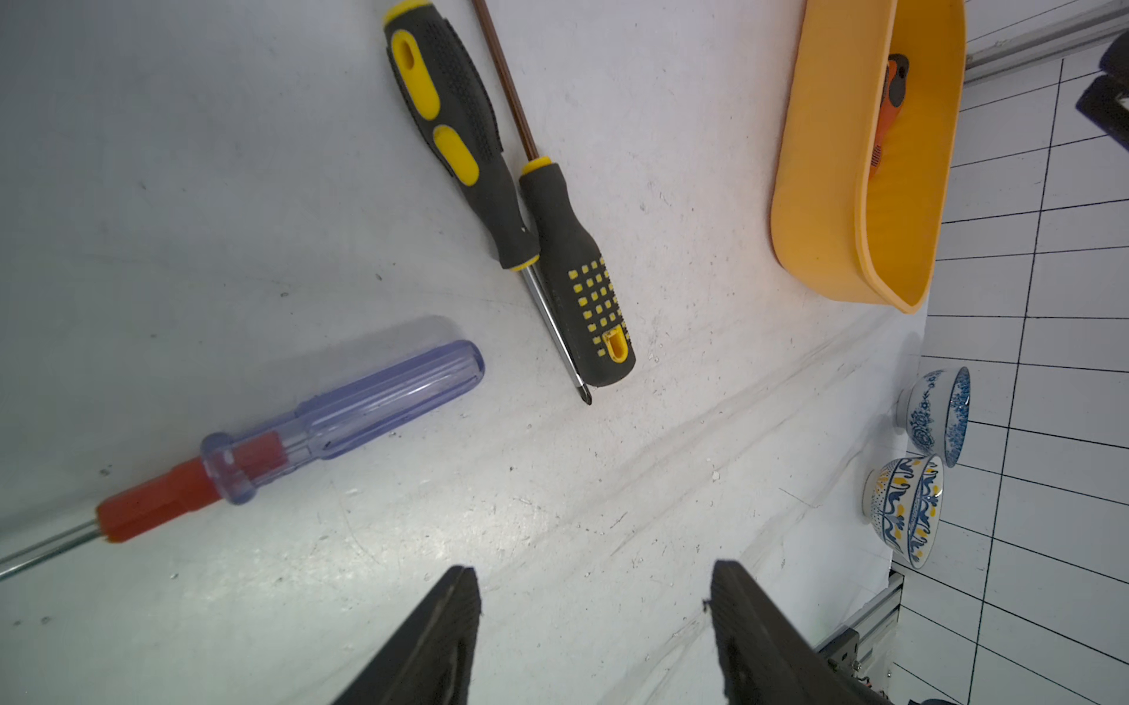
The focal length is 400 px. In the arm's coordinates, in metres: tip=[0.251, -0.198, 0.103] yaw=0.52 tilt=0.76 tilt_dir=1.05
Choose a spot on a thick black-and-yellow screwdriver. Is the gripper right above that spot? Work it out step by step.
Thick black-and-yellow screwdriver: pixel (452, 120)
Going straight down, the gripper lands at: (446, 465)
Gap right in the image ≈ -0.002 m
Gap up in the image ≈ 0.117 m
Image right, in the arm's axes = (cos(yaw), sin(yaw)) = (cos(0.52), sin(0.52)) = (0.868, 0.497)
Image up, in the arm's axes = (-sin(yaw), cos(yaw)) = (-0.497, 0.868)
Move = gap right × image right + gap up × image up = -0.002 × (0.868, 0.497) + 0.117 × (-0.497, 0.868) = (-0.060, 0.101) m
New position = tip + move = (0.251, -0.198) + (-0.060, 0.101) = (0.191, -0.097) m
Distance to move = √((-0.060)² + 0.101²) = 0.117 m
Lined up (within 0.02 m)? 0.117 ≥ 0.02, so no
